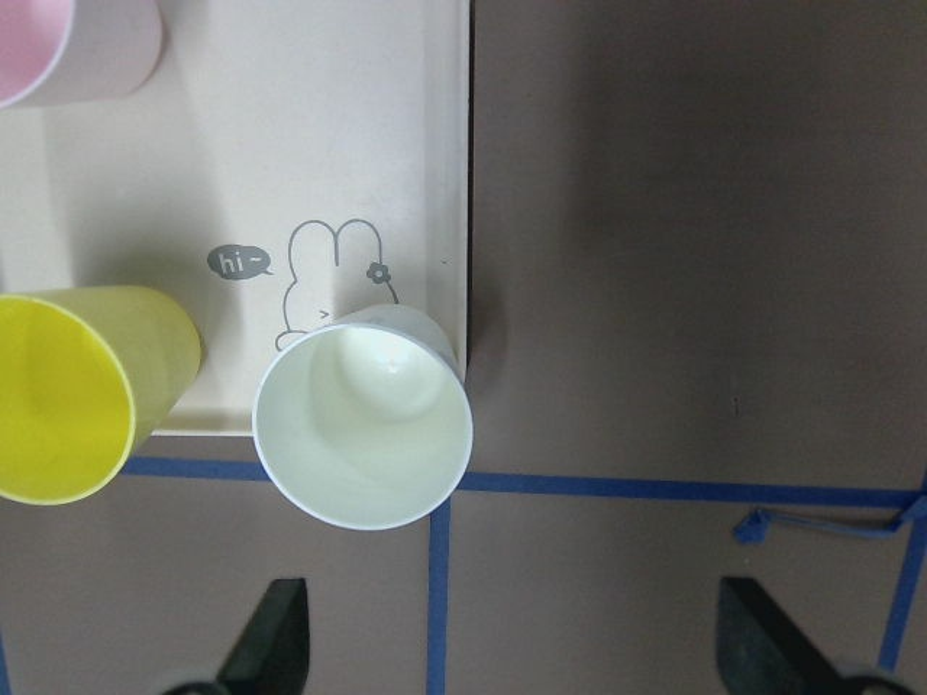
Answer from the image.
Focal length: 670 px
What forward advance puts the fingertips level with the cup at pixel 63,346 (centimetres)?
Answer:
13.1cm
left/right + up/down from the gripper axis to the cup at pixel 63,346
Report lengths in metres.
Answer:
0.186m left, 0.044m up
